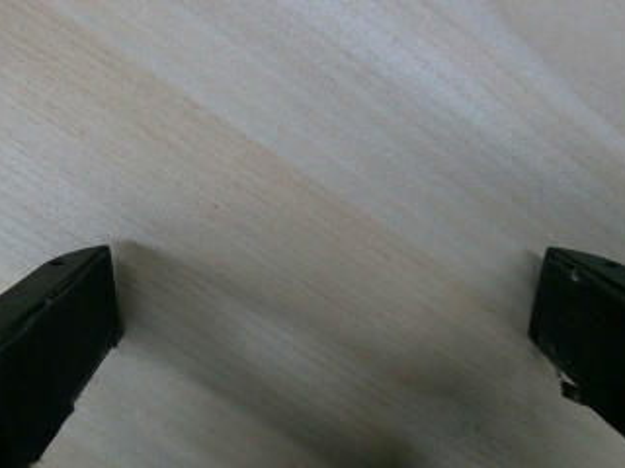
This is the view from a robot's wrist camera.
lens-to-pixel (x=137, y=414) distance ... 97 millimeters
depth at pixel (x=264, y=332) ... 97 millimeters
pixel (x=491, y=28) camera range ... 92 millimeters
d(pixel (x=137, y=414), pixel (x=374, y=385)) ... 56 millimeters
